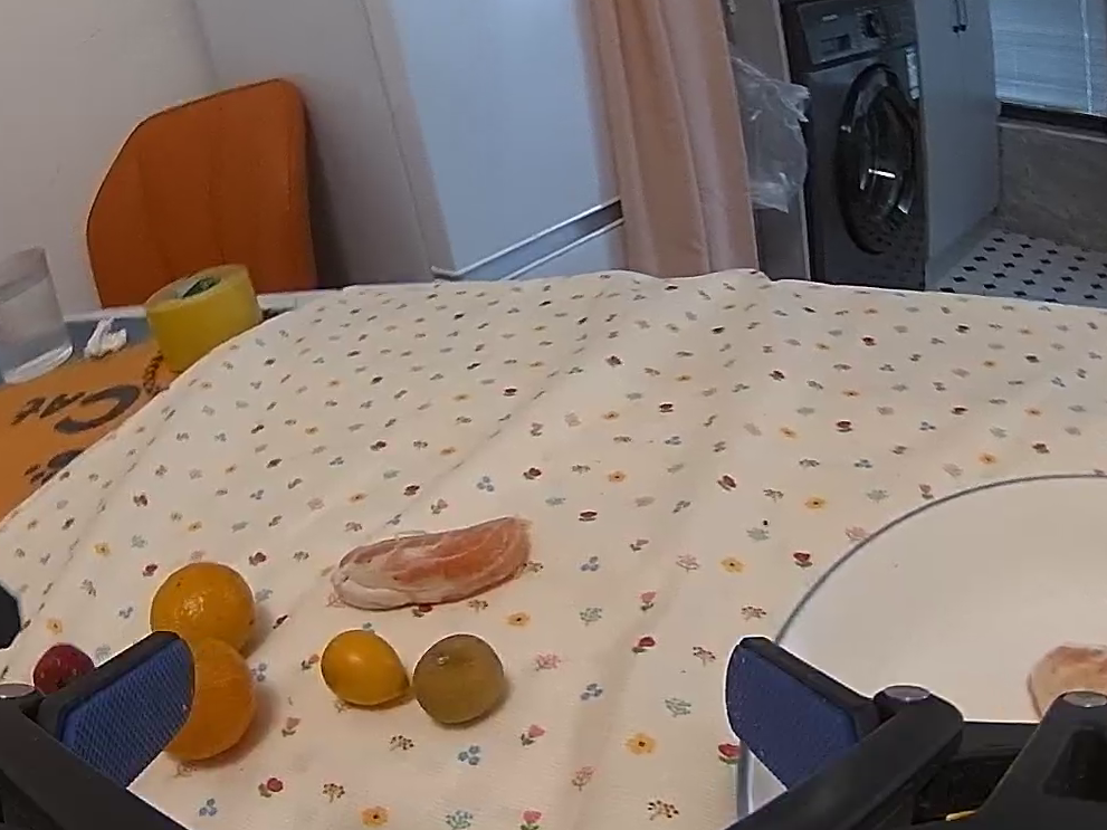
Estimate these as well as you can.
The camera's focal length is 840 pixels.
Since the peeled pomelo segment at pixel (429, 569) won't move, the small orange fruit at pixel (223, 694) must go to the right in the image to meet it.
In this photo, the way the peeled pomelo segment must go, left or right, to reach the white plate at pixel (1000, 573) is right.
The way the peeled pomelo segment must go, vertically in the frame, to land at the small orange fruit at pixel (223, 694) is down.
